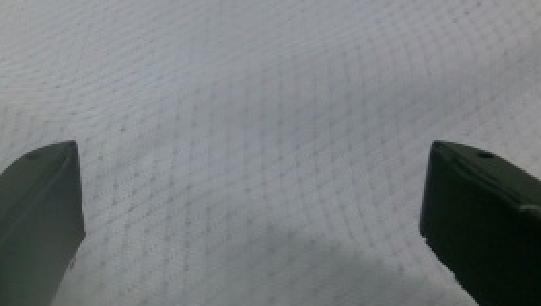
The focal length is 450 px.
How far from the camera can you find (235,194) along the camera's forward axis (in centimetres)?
16.6

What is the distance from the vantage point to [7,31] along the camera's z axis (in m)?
0.202

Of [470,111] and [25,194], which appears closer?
[25,194]

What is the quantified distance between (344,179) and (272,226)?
0.033 m

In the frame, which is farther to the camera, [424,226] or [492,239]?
[424,226]

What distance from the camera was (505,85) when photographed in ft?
0.637

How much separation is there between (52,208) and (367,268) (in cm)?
10.6

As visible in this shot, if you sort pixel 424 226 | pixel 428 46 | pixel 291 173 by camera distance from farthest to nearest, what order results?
pixel 428 46 → pixel 291 173 → pixel 424 226

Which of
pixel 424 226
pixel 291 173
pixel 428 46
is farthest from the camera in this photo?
pixel 428 46

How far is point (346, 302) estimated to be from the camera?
0.149 metres

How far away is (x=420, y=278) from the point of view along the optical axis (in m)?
0.154

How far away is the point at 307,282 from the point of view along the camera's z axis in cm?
15.1

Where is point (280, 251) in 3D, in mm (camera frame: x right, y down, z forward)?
(3, 34, 156)

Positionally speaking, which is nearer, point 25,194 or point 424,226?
point 25,194

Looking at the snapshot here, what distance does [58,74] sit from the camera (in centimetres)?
18.9

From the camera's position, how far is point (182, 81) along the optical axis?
0.622 ft

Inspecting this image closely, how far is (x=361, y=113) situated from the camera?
0.607 feet

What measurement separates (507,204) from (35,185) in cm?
8.5

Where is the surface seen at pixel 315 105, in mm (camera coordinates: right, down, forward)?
(18, -20, 186)

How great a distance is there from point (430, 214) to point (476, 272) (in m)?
0.020

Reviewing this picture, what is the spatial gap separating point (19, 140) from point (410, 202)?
0.154m

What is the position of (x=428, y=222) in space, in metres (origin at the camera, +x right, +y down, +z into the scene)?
(0.037, 0.017, 0.113)
